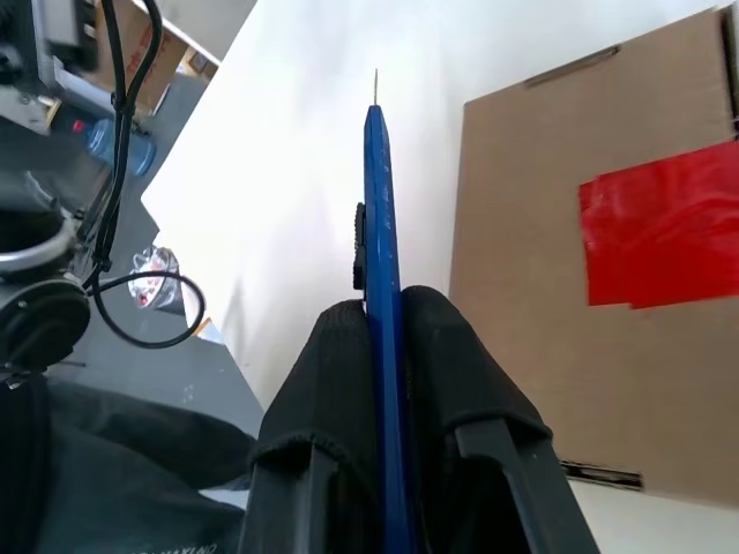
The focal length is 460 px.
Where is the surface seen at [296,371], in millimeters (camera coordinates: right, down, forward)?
(-9, 15, 67)

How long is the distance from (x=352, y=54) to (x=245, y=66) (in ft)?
0.758

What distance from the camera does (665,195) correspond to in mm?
142

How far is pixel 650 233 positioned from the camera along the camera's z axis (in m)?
0.141

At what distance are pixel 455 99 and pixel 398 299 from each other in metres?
0.255

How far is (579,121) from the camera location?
0.562ft

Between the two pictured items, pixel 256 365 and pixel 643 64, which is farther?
pixel 256 365

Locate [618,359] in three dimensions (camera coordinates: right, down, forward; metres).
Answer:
(0.079, 0.027, 0.136)

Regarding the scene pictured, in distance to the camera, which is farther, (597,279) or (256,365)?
(256,365)

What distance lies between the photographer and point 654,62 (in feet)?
0.524

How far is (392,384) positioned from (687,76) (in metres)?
0.157

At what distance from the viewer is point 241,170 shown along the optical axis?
488mm

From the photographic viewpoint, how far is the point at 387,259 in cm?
8.4

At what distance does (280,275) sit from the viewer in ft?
1.241

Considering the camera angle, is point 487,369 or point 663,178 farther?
point 663,178

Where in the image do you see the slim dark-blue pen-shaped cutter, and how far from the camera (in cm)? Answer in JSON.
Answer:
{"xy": [381, 248], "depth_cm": 8.5}

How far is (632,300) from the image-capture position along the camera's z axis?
139 mm

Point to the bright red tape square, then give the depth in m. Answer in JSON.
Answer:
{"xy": [662, 226], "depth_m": 0.140}

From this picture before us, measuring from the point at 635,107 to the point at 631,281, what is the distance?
6.4 cm
